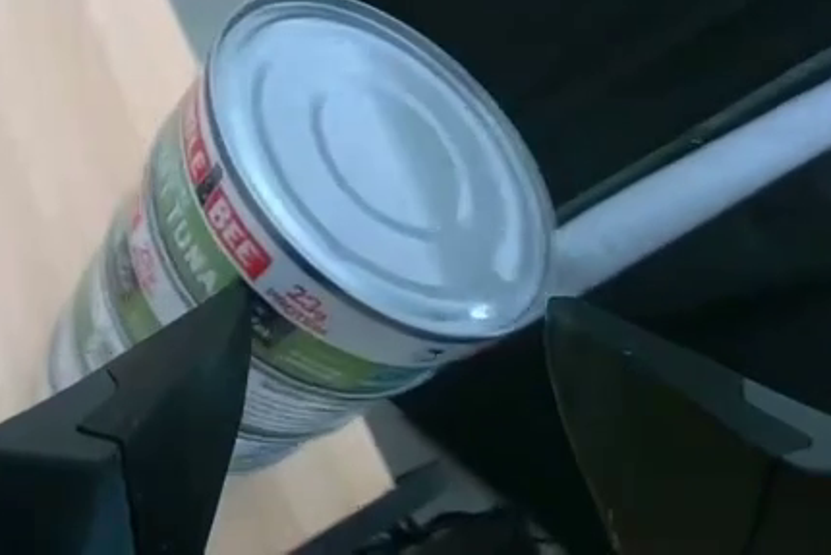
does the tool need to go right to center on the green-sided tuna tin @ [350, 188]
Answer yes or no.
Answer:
no
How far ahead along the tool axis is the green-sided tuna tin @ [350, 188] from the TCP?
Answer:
13 mm
